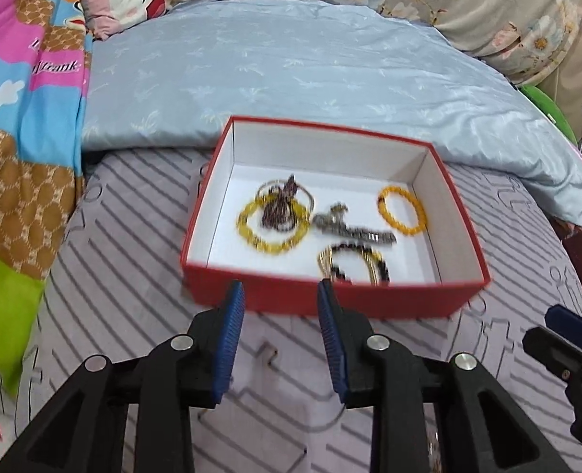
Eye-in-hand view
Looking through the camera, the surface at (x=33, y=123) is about 9.9 in away.
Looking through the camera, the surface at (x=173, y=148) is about 13.1 in away.
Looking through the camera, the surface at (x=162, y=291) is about 8.9 in away.
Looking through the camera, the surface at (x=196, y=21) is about 23.5 in away.
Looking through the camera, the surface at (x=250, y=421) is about 6.9 in away.
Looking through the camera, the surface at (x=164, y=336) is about 8.0 in away.
